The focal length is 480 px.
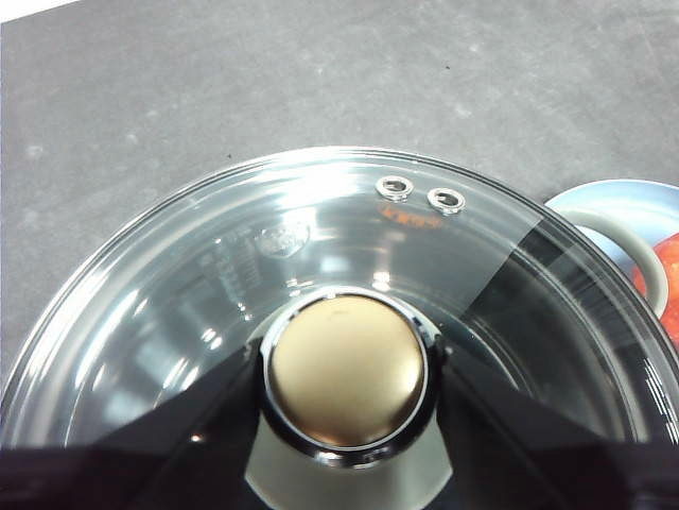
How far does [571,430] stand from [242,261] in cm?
15.8

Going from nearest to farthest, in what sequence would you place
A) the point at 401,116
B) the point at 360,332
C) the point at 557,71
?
the point at 360,332 → the point at 401,116 → the point at 557,71

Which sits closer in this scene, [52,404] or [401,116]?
[52,404]

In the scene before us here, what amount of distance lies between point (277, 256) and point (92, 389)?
8.9cm

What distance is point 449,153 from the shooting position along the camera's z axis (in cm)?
41.1

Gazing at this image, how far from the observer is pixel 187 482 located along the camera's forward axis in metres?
0.09

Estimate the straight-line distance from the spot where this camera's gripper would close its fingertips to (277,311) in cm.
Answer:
3.0

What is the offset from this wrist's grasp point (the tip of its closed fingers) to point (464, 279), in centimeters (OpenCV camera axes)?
(5.0, -1.6, 7.4)

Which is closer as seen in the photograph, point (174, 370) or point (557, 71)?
point (174, 370)

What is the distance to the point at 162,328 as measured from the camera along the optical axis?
0.677ft

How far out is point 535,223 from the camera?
201 millimetres

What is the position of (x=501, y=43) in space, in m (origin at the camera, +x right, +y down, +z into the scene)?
(0.154, -0.213, 0.484)

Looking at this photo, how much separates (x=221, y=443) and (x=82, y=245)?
1.045 ft

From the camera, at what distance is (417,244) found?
209mm

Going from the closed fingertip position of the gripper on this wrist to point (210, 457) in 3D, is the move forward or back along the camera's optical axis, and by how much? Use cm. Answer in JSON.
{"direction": "back", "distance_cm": 3.6}

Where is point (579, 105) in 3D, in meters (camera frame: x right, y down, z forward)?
(0.210, -0.136, 0.438)

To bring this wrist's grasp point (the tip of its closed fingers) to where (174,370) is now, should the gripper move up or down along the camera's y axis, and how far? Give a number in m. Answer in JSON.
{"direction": "down", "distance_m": 0.023}

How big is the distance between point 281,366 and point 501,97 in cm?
40.2

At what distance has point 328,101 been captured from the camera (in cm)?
44.3

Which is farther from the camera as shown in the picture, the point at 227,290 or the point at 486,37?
the point at 486,37

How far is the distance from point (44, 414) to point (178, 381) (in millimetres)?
51

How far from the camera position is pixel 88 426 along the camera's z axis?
0.608ft

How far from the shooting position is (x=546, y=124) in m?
0.43

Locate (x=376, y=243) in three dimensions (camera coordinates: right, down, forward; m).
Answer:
(0.013, -0.005, 0.213)

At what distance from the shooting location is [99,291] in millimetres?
194

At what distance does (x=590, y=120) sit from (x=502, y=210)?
288 mm

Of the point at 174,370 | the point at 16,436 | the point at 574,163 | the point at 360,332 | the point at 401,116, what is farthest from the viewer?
the point at 401,116
